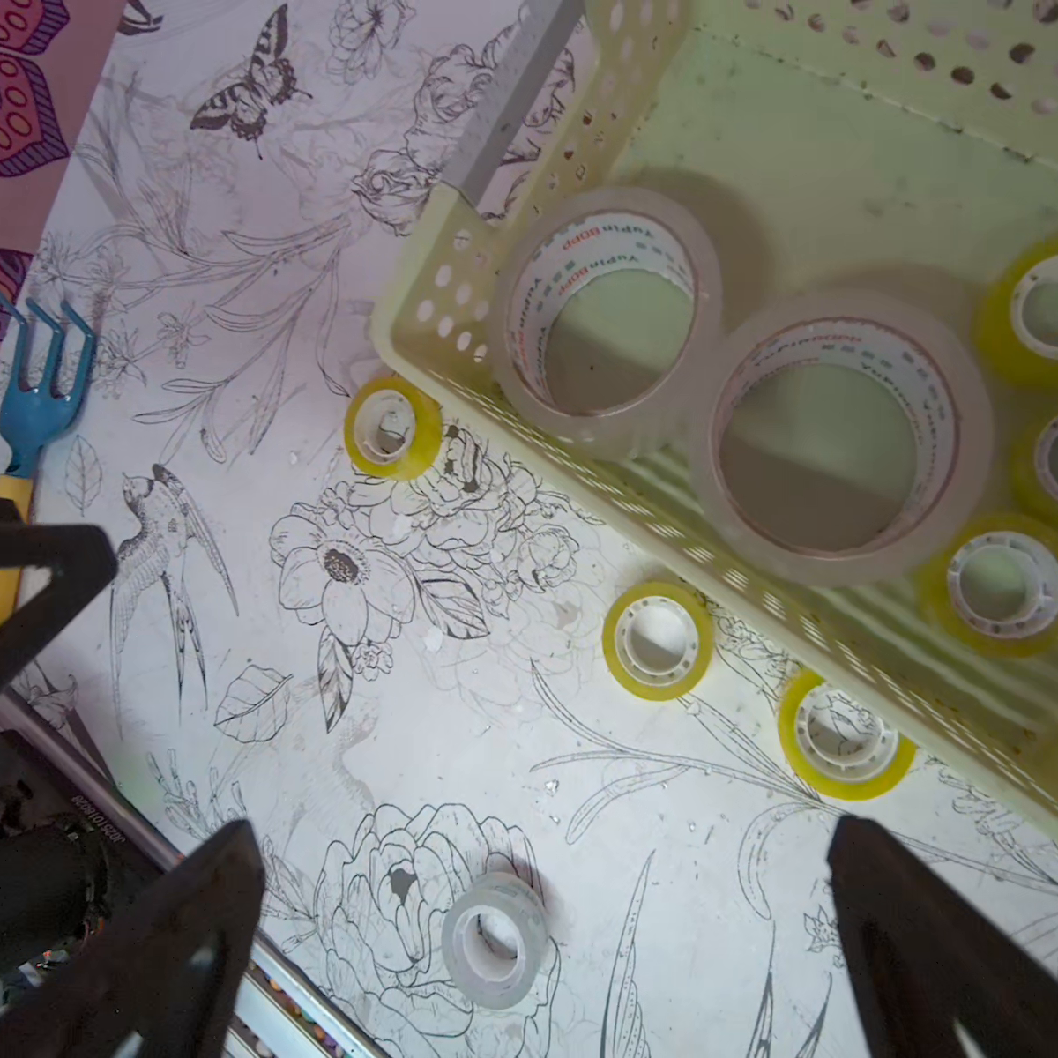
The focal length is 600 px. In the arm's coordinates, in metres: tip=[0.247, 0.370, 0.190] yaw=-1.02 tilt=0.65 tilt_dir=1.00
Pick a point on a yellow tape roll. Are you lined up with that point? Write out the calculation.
Yellow tape roll: at (854, 769)
Where the gripper would land if lowered straight down: (672, 696)
Error right in the picture ≈ 0.069 m
Error up in the picture ≈ -0.023 m
Picture right, in the arm's axes = (cos(yaw), sin(yaw)) = (cos(-1.02), sin(-1.02)) = (0.523, -0.852)
Picture up, in the arm's axes = (-sin(yaw), cos(yaw)) = (0.852, 0.523)
Move = error right × picture right + error up × picture up = 0.069 × (0.523, -0.852) + (-0.023) × (0.852, 0.523) = (0.016, -0.071) m
Goal = tip + move = (0.247, 0.370) + (0.016, -0.071) = (0.263, 0.299) m
Distance to move = √(0.016² + (-0.071)²) = 0.073 m
Lined up (within 0.02 m)? 0.073 ≥ 0.02, so no
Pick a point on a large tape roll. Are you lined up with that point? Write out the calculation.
Large tape roll: at (619, 229)
Where the gripper would land if lowered straight down: (672, 696)
Error right in the picture ≈ -0.017 m
Error up in the picture ≈ 0.183 m
Picture right, in the arm's axes = (cos(yaw), sin(yaw)) = (cos(-1.02), sin(-1.02)) = (0.523, -0.852)
Picture up, in the arm's axes = (-sin(yaw), cos(yaw)) = (0.852, 0.523)
Move = error right × picture right + error up × picture up = -0.017 × (0.523, -0.852) + 0.183 × (0.852, 0.523) = (0.147, 0.110) m
Goal = tip + move = (0.247, 0.370) + (0.147, 0.110) = (0.394, 0.480) m
Distance to move = √(0.147² + 0.110²) = 0.184 m
Lined up (within 0.02 m)? 0.184 ≥ 0.02, so no
